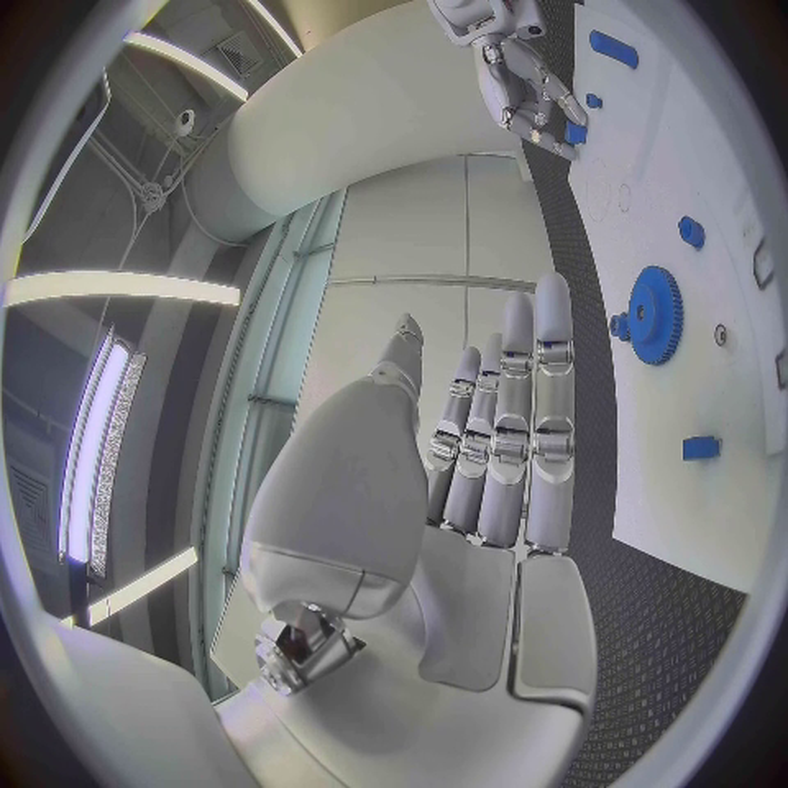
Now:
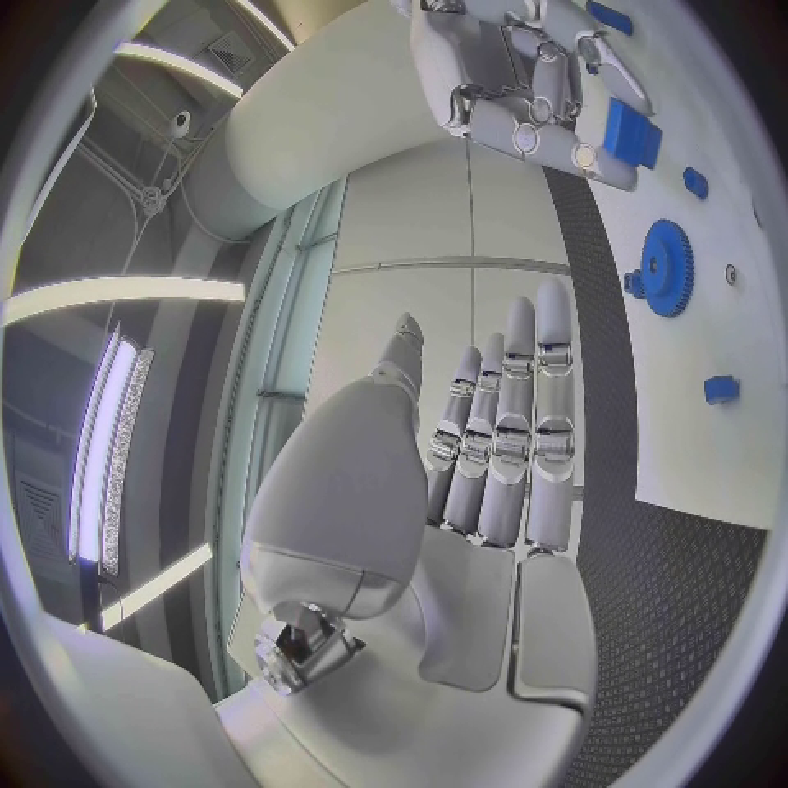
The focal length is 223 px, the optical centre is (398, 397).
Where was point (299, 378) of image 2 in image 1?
[291, 386]
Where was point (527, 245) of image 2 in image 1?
[522, 267]
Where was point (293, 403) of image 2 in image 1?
[284, 410]
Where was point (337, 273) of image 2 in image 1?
[333, 283]
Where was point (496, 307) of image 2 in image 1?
[489, 327]
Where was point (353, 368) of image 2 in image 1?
[345, 380]
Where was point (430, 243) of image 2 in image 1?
[426, 260]
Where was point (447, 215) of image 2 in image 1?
[444, 233]
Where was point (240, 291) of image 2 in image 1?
[235, 295]
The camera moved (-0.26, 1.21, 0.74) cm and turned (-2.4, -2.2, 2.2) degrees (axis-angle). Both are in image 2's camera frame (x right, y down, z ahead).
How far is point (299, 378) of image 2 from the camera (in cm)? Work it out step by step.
In image 1: (291, 386)
Lens distortion: small
Corrected for the turn = (291, 386) rotated by (2.4, 2.2, -2.2) degrees = (301, 381)
Disparity in y = 381 - 378 = 3 px, too small to triangulate
Depth by eye: about 165.3 cm
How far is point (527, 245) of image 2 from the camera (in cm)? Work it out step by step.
In image 1: (522, 267)
Lens distortion: too large to triangulate
Depth by eye: about 91.7 cm
